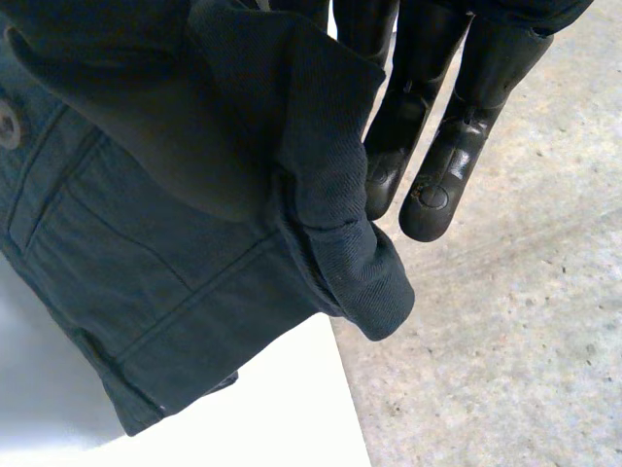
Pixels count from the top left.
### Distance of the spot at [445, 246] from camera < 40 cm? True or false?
false

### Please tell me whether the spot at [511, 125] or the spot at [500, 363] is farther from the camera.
The spot at [511, 125], I'd say.

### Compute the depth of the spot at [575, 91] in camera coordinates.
Looks like 71.5 cm.

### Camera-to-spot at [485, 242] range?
It's roughly 70.7 cm from the lens.

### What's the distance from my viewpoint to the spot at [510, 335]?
It's roughly 64.7 cm from the lens.

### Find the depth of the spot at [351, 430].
65.2 cm.

